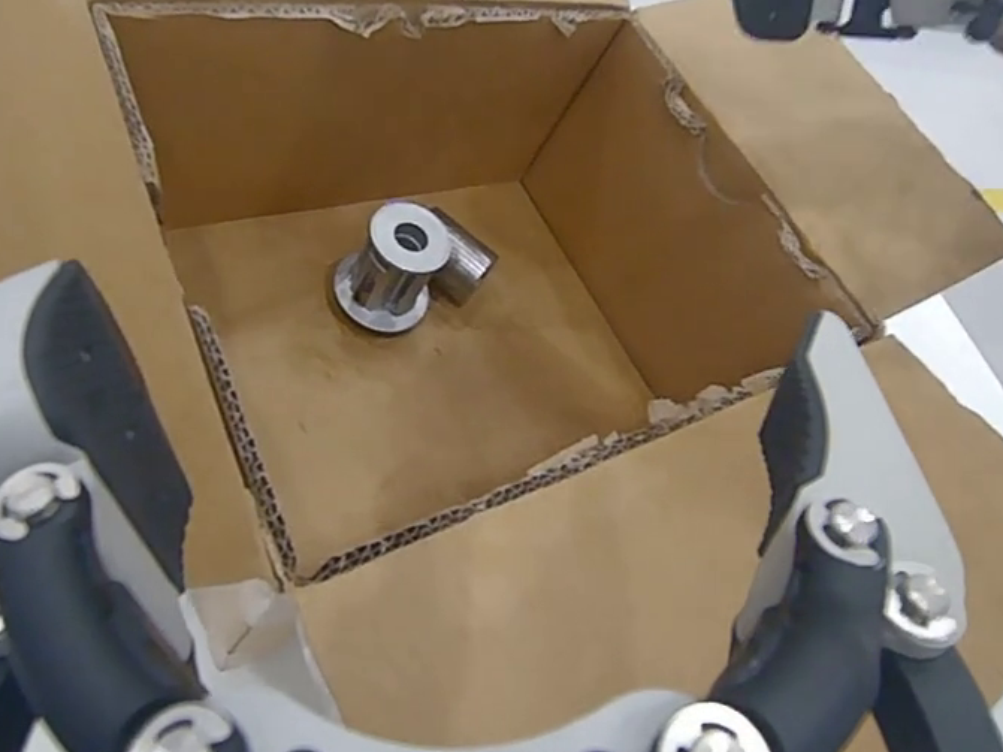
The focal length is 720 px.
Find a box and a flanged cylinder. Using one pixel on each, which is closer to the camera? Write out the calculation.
Box: at (510, 512), depth ≈ 21.1 cm
Flanged cylinder: at (383, 281), depth ≈ 38.5 cm
Compare the depths: 21.1 < 38.5
Closer: box
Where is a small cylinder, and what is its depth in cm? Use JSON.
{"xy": [470, 265], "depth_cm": 42.5}
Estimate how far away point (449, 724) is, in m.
0.170
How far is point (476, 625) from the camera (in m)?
0.188
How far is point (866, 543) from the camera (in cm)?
8.2
